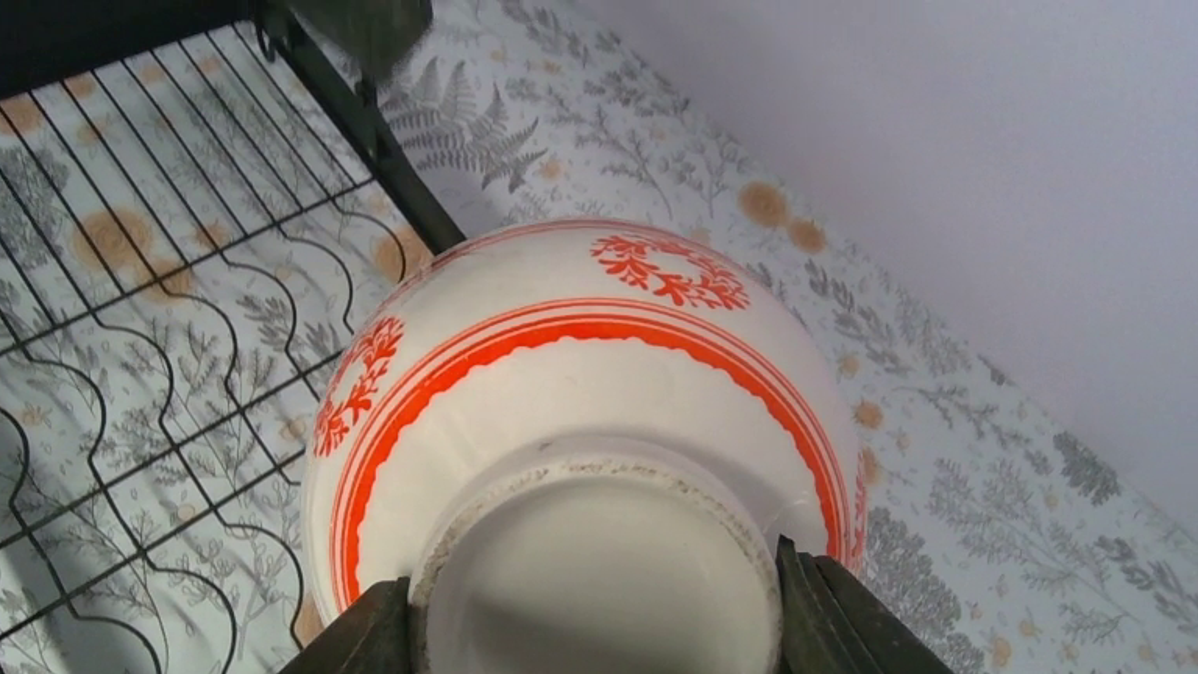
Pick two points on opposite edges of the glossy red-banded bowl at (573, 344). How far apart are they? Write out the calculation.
Real span ≈ 9.3 cm
Edges: (304, 483), (861, 483)
Span in pixels = 861 - 304 = 557 px
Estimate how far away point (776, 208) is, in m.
0.507
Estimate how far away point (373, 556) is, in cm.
9.8
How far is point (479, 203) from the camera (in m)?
0.453
